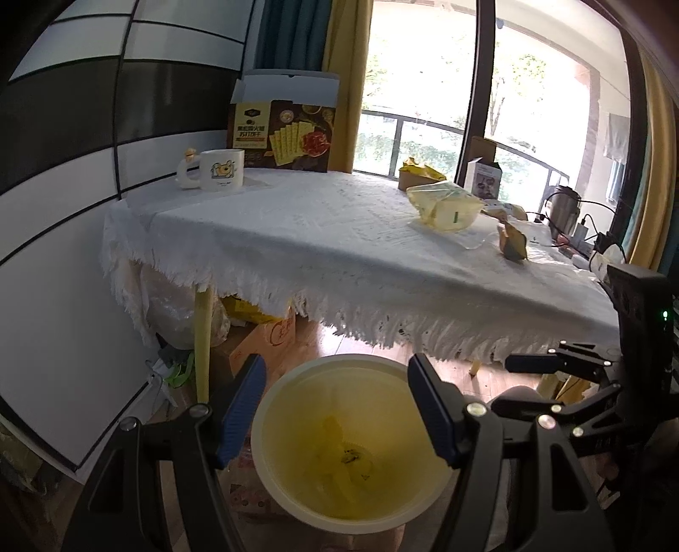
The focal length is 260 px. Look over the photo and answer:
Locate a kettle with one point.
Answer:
(562, 207)

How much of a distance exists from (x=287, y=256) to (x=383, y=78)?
2.528m

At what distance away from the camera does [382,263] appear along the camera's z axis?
28.6cm

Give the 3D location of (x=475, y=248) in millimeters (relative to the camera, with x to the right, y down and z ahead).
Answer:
(222, -65, 365)

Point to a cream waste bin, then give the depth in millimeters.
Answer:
[352, 361], 336 millimeters

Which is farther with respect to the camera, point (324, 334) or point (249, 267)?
point (324, 334)

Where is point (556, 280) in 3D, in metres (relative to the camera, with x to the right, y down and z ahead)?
(0.369, -0.015, 0.316)

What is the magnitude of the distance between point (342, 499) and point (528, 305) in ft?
1.268

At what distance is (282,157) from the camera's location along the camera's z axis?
27.95 inches

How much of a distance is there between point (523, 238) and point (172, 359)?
36.06 inches

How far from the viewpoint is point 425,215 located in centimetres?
39.8

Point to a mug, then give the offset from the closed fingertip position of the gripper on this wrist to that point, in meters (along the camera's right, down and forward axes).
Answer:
(221, 169), offset (-0.224, -0.272, 0.311)

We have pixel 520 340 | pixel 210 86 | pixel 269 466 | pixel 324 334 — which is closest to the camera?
pixel 269 466

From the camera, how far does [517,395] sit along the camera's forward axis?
13.4 cm

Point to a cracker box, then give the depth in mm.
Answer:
[281, 135], 669 mm

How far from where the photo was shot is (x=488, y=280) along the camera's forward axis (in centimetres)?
27.8

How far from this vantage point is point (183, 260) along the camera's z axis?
361 mm

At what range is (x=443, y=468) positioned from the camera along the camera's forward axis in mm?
210

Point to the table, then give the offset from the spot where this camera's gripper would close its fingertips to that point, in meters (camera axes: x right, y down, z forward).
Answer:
(296,237), offset (-0.046, -0.097, 0.179)

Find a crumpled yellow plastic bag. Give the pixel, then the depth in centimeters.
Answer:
[339, 456], 37.4 centimeters

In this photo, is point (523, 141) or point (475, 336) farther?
point (523, 141)

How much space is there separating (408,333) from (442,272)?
3.51 inches

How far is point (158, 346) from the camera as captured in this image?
67.6 centimetres
